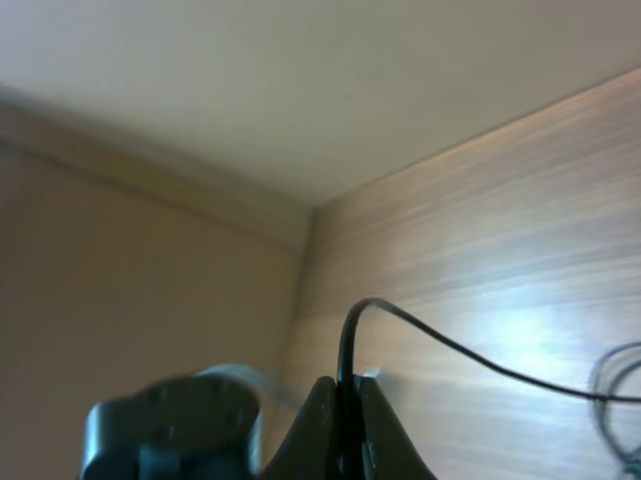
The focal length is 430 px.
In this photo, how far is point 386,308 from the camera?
736 mm

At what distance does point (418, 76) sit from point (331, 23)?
137 millimetres

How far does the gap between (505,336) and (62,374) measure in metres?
0.73

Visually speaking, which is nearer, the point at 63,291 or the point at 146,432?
the point at 146,432

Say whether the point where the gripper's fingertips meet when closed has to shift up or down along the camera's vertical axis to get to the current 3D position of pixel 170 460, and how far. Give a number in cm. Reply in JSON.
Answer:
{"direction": "down", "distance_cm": 4.9}

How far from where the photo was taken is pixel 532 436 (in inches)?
18.19

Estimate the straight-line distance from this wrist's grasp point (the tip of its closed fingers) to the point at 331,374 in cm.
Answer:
75.1

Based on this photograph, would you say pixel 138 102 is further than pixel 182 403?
Yes

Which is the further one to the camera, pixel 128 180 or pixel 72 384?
pixel 128 180

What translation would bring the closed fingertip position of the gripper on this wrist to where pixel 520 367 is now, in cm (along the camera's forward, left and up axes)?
(40.4, -23.2, -11.7)

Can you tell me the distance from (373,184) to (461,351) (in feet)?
1.38

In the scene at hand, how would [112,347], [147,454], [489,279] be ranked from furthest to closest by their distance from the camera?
1. [112,347]
2. [489,279]
3. [147,454]

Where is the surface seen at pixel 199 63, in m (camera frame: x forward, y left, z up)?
(0.631, 0.172, 0.254)

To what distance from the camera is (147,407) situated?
0.19 meters

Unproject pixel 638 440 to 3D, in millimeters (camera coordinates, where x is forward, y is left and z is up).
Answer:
(378, -295, -186)

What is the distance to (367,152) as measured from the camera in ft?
2.59

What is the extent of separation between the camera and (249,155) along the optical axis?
0.88m

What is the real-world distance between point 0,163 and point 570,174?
0.90 metres

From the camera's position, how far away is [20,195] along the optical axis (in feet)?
2.56

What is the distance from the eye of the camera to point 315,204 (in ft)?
3.44

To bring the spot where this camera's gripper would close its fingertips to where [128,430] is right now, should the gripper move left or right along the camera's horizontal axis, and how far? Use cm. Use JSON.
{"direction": "left", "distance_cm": 8.2}

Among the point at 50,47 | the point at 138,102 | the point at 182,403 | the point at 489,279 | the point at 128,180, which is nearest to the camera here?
the point at 182,403

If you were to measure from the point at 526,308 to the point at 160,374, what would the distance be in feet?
2.21

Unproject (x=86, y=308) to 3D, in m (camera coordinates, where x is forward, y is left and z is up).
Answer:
(0.806, 0.420, -0.124)

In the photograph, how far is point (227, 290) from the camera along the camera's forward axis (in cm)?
94.0

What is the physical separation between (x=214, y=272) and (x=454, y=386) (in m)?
0.56

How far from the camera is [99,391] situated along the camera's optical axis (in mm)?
799
